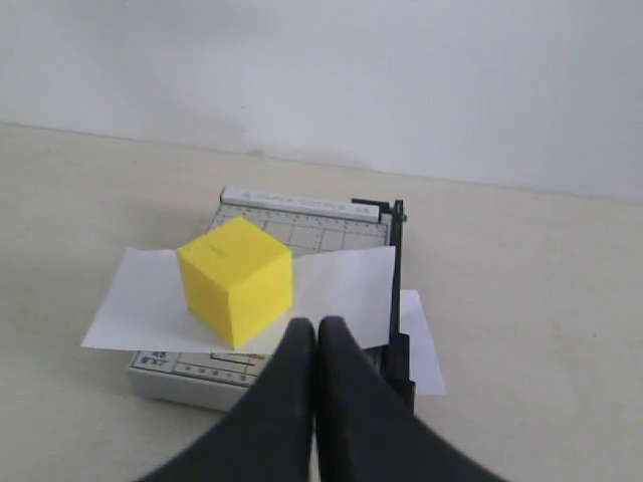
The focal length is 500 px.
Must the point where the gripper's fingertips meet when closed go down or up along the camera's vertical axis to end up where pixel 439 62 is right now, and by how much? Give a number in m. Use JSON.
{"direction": "up", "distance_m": 0.197}

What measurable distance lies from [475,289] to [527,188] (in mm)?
200

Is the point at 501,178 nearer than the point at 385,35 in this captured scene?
No

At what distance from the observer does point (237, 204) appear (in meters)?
0.51

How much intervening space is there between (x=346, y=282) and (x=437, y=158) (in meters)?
0.27

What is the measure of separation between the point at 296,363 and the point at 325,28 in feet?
1.66

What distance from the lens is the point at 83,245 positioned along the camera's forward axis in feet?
1.69

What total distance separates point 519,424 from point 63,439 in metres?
0.33

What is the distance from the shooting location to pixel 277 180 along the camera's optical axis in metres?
0.62

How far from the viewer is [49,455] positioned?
13.53 inches

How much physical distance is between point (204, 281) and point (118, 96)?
1.342 feet

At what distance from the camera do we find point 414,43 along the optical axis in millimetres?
532

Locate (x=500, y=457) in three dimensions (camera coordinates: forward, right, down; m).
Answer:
(0.349, 0.128, 0.170)

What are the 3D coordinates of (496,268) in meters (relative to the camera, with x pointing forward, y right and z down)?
(0.500, 0.181, 0.055)

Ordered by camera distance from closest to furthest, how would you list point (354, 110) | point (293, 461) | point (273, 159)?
1. point (293, 461)
2. point (354, 110)
3. point (273, 159)

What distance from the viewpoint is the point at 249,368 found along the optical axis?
35.8 centimetres

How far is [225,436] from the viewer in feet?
0.23

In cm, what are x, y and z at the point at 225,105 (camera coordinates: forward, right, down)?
(63.0, -11.5, -13.6)

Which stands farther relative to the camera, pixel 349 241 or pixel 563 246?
pixel 563 246

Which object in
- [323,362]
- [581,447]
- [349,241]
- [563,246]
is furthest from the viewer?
[563,246]

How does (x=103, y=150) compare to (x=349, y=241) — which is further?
(x=103, y=150)

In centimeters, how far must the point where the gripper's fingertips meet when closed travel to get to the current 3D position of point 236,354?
26.3

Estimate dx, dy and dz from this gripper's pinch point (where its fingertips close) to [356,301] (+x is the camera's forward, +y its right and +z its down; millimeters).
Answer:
(273, 31, 36)

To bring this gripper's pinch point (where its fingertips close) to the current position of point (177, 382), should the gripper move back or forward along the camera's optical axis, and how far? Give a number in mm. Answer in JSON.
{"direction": "forward", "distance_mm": 233}

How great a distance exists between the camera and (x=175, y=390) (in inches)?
14.19

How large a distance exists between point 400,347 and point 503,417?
0.11 m

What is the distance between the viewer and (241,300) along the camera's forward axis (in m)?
0.35
